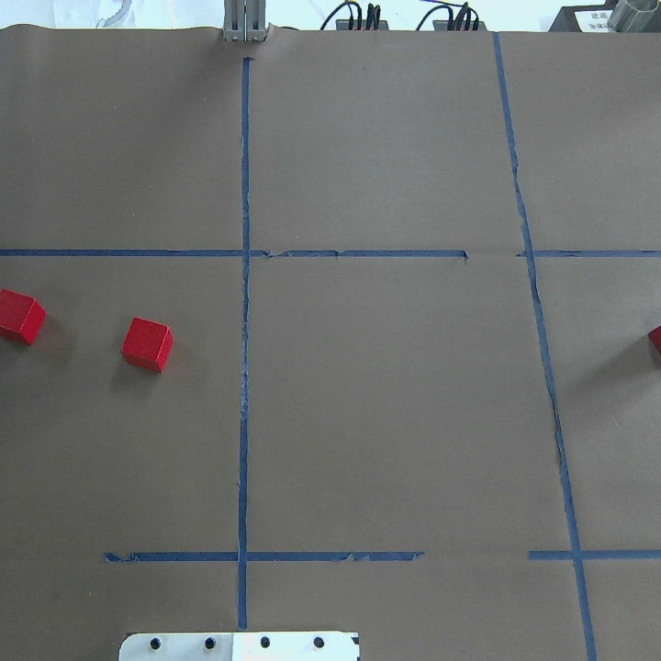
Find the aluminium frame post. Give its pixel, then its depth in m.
(244, 20), 0.992 m
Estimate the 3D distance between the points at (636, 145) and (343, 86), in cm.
45.2
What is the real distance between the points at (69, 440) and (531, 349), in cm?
61.0
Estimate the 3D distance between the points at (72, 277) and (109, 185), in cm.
15.1
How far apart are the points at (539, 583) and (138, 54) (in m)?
0.941
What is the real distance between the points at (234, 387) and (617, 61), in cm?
81.0
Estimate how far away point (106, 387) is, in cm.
82.9
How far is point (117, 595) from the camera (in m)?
0.739
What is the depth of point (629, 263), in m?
0.896
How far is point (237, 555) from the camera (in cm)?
75.7
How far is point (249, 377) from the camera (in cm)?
83.2
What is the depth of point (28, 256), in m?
0.893
